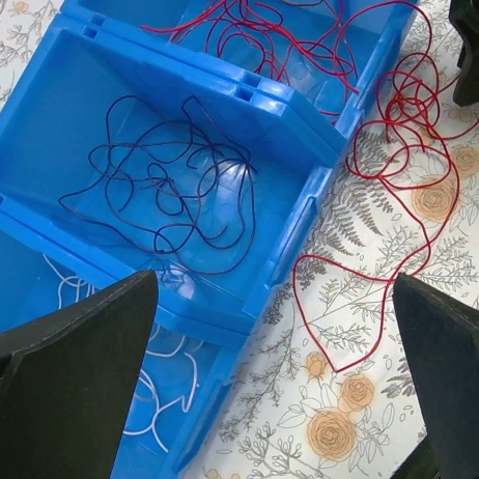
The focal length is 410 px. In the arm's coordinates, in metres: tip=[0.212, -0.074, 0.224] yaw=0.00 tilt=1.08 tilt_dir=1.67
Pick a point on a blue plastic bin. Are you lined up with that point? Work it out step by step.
Blue plastic bin: pixel (115, 7)
Spot straight below the gripper: (318, 300)
Gap right in the image: about -0.161 m
Gap up in the image: about 0.240 m
Image right, in the arm's axes = (cos(yaw), sin(yaw)) = (cos(0.00), sin(0.00)) = (1.000, 0.000)
Image up, in the arm's axes = (-sin(yaw), cos(yaw)) = (0.000, 1.000)
Move = gap right * image right + gap up * image up = -0.161 * (1.000, 0.000) + 0.240 * (0.000, 1.000) = (-0.161, 0.240) m
Target = tip + move = (0.212, -0.074) + (-0.161, 0.240) = (0.051, 0.166) m
Distance to move = sqrt((-0.161)^2 + 0.240^2) = 0.289 m
Lined up (within 0.02 m)? 0.289 >= 0.02, so no
